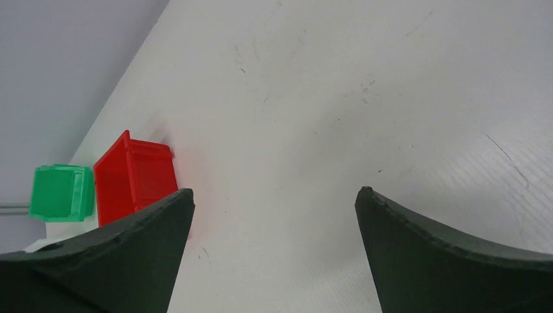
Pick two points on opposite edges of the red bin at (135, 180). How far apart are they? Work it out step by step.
Real size ≈ 14.2 cm
Opposite edges: (95, 186), (171, 153)
Size in the image = √((171 - 95)² + (186 - 153)²) = 83 px
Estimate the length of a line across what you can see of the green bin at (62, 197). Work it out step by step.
Real size ≈ 12.6 cm
Opposite edges: (60, 222), (65, 165)
Size in the image = √((65 - 60)² + (222 - 165)²) = 57 px
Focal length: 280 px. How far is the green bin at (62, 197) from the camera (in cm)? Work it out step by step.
Depth = focal length · real size / size in the image = 280 · 12.6 / 57 = 61.9 cm
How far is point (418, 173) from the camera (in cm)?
25.0
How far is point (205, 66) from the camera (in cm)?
45.4
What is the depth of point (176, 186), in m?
0.453
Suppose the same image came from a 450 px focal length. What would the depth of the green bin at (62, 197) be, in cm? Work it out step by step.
Depth = focal length · real size / size in the image = 450 · 12.6 / 57 = 99.5 cm
